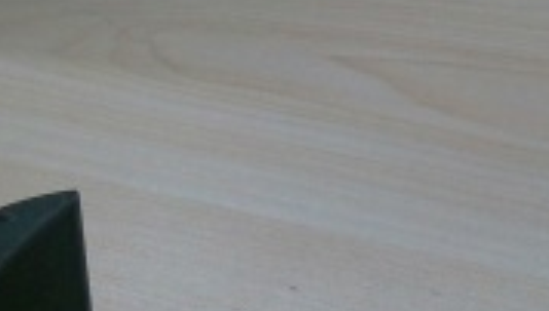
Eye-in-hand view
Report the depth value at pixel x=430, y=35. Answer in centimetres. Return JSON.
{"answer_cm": 28.8}
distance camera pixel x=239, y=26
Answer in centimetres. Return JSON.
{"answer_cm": 31.5}
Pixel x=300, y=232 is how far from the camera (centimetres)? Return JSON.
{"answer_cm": 21.9}
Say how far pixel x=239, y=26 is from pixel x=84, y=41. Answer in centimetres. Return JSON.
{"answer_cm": 7.2}
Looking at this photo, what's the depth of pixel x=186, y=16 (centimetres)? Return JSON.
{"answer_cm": 32.7}
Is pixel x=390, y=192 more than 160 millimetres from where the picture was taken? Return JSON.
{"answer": true}
